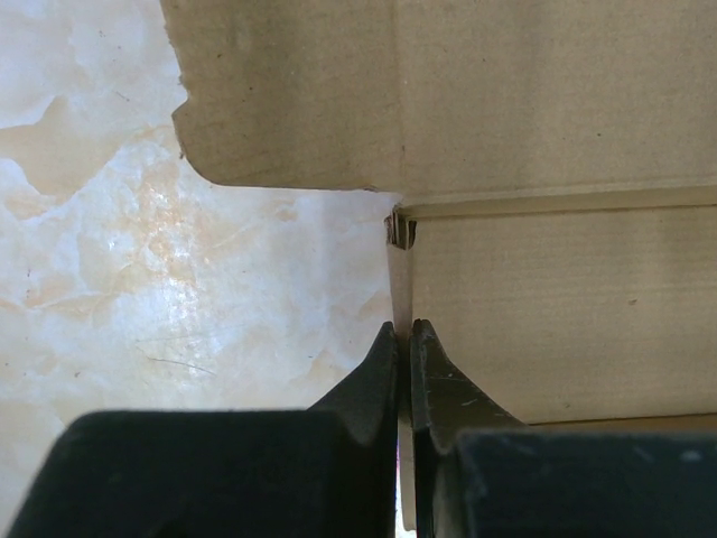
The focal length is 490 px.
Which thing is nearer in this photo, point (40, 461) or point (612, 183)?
point (612, 183)

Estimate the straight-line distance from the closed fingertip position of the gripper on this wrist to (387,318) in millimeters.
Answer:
35

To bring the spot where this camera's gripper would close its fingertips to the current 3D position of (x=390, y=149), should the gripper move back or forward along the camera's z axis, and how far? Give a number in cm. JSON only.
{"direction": "back", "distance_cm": 3.4}

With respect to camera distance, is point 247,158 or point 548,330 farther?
point 548,330

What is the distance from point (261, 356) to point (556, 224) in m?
0.120

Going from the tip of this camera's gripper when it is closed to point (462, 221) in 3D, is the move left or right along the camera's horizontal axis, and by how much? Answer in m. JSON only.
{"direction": "right", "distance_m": 0.021}

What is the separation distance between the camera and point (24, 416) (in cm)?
19.9

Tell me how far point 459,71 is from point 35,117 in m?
0.145

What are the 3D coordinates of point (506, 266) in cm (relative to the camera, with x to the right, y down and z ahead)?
(5.4, -0.1, 17.2)

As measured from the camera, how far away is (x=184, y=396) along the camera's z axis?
0.638 ft

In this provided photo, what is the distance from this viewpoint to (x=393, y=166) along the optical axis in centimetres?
11.6

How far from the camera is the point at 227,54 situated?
11.1cm

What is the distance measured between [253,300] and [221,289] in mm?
12

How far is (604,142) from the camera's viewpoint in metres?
0.111

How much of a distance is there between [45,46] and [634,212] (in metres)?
0.206

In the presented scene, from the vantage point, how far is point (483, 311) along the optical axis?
0.583 ft

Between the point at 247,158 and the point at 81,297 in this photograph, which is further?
the point at 81,297

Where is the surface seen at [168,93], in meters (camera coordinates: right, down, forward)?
(-0.063, -0.058, 0.167)

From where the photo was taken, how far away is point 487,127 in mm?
112

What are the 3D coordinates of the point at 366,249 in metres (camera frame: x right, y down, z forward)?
(0.003, -0.007, 0.177)

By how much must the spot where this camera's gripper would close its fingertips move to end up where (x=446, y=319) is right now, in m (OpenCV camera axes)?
(0.017, 0.000, 0.031)

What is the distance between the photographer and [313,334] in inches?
7.33

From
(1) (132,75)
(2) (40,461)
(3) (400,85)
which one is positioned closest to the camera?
(3) (400,85)

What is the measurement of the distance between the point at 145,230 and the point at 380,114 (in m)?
0.107

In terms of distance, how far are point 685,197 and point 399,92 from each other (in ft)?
0.359

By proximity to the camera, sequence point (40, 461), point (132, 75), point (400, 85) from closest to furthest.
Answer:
point (400, 85)
point (132, 75)
point (40, 461)

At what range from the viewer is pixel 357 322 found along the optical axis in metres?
0.184
